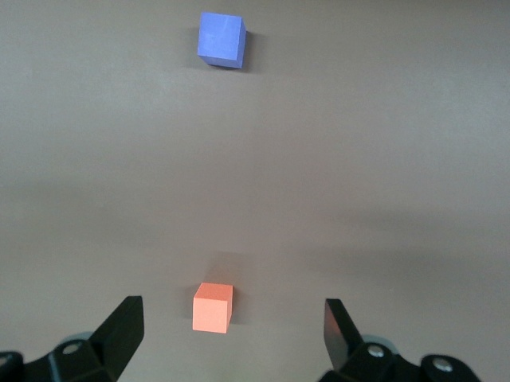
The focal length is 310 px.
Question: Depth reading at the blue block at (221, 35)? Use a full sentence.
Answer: The blue block at (221, 35) appears at a camera distance of 17.5 inches.

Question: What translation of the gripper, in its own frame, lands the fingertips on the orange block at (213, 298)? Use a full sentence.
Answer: In the end effector's own frame, reaching the orange block at (213, 298) takes a move of 2.5 inches left, 6.6 inches down and 14.2 inches forward.

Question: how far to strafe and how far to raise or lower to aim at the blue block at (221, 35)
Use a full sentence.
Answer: The gripper is lined up with the blue block at (221, 35) once it moves 1.5 inches left and 10.0 inches up.

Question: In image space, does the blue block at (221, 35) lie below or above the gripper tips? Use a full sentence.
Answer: The blue block at (221, 35) appears above the gripper tips in the photo.

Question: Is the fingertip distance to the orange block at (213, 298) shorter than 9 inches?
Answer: No

